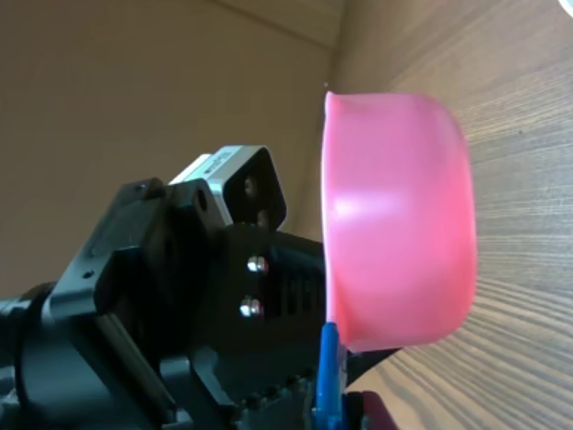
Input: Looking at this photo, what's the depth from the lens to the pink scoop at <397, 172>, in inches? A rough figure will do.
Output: Around 4 in.
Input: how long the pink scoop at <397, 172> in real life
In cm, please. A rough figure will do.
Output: Around 6 cm.
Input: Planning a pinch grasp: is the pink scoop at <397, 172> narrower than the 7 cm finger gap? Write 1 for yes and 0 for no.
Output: 1
